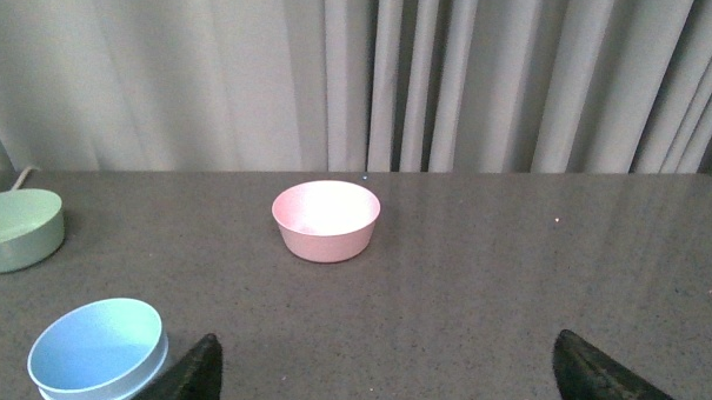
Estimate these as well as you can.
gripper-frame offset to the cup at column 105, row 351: 17.9cm left; 16.2cm down; 16.8cm forward.
